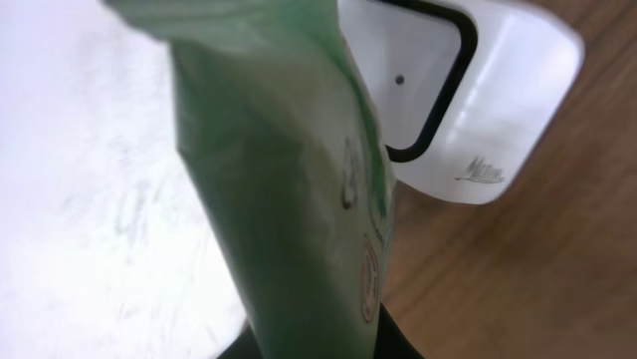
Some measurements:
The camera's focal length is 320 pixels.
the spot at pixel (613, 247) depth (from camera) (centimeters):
15
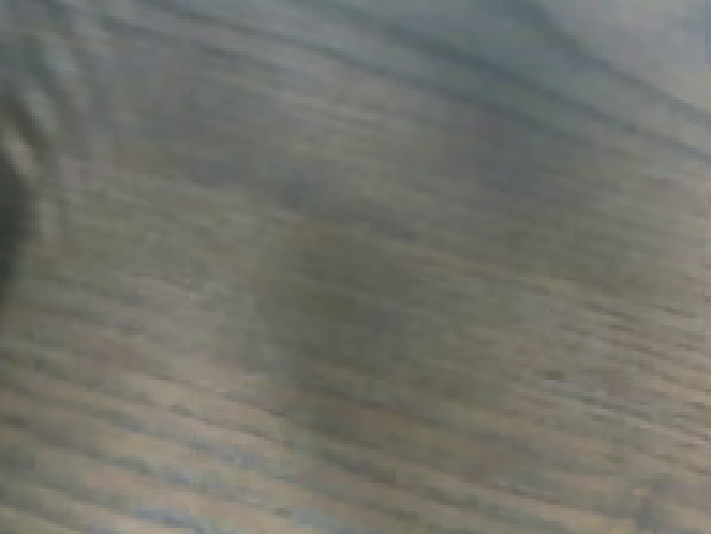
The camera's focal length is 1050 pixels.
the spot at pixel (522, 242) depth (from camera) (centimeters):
34
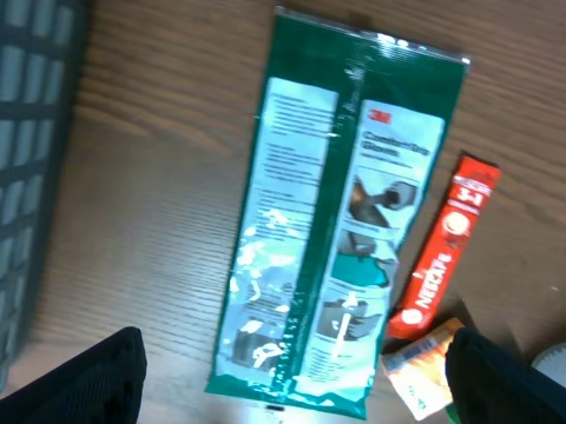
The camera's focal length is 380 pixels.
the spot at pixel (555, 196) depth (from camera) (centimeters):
30
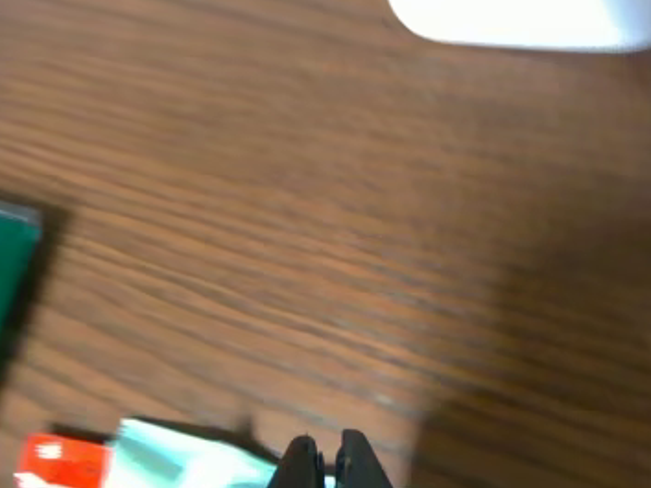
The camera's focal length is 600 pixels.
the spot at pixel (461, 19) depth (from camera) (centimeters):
19
